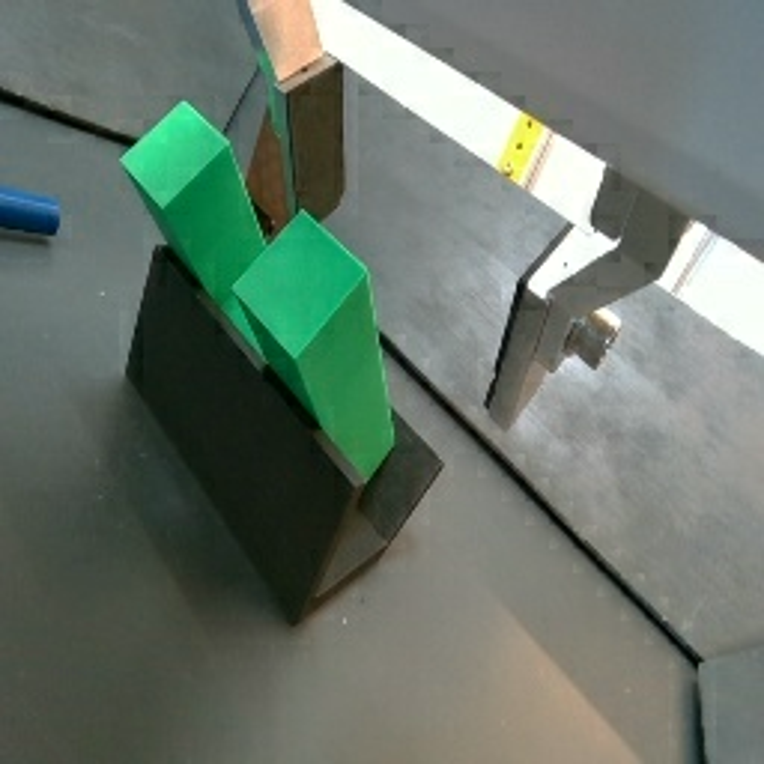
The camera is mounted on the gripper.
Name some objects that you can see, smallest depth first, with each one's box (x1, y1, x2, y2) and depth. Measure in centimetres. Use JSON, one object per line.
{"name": "green rectangular block", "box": [233, 212, 394, 480], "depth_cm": 13.5}
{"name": "black block holder", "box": [125, 248, 442, 624], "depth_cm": 15.9}
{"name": "green rectangular block", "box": [122, 101, 266, 343], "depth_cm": 16.2}
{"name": "blue cylinder", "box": [0, 185, 60, 236], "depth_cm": 23.3}

